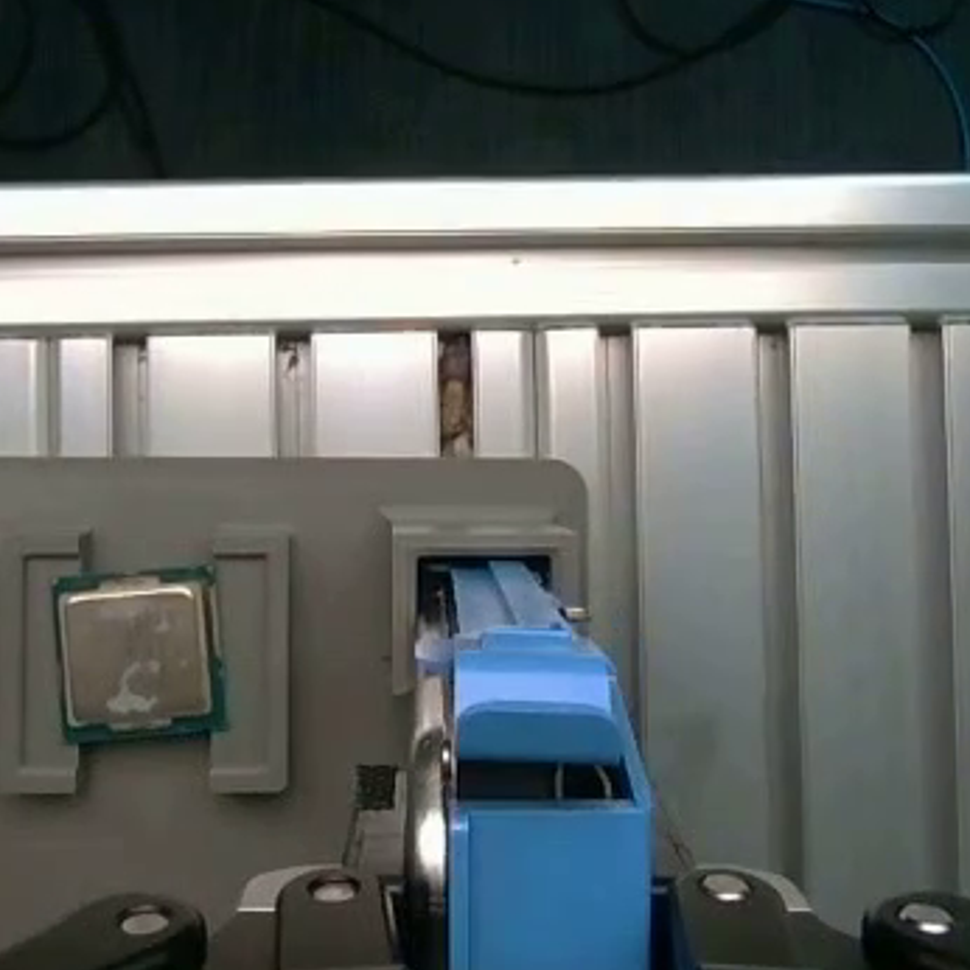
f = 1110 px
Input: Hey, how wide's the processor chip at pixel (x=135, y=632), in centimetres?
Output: 3.5 centimetres
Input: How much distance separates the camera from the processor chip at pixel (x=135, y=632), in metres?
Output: Maybe 0.248 metres.
